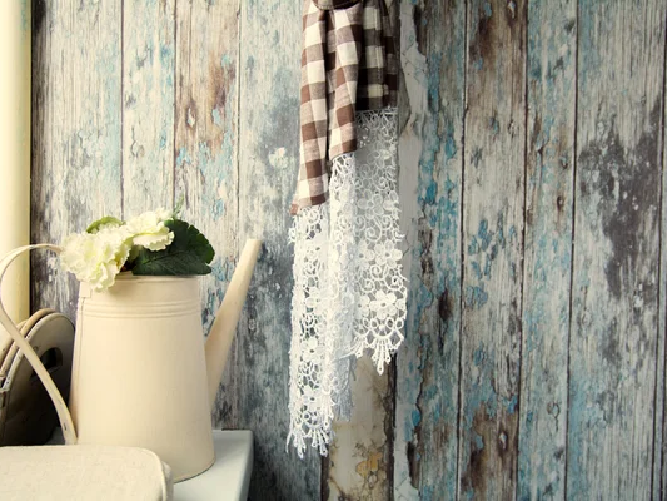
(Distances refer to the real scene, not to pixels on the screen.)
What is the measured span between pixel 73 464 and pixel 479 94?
0.97 m

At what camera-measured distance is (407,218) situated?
41.5 inches

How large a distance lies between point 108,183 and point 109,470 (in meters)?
0.61

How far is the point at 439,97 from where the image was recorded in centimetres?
105

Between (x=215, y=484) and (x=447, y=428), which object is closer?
(x=215, y=484)

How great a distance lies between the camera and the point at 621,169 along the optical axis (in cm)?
104

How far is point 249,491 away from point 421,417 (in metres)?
0.40

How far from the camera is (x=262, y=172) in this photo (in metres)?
1.04

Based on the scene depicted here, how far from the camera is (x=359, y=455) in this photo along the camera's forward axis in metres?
1.06

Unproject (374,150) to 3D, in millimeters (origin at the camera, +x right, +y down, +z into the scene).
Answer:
(71, -172, 866)

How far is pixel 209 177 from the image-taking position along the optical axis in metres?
1.04

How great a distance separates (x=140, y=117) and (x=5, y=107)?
0.25 m

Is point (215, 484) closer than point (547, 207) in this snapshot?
Yes

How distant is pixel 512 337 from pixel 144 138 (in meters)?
0.88

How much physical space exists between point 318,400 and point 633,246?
0.73m

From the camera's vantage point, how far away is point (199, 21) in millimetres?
1035

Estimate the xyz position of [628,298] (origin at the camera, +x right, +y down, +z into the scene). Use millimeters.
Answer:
(620, 101, 1044)

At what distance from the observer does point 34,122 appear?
1.04 meters

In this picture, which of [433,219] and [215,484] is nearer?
[215,484]

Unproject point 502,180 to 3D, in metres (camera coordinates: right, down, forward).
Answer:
(0.36, -0.15, 1.05)

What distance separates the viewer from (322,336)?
0.86 metres
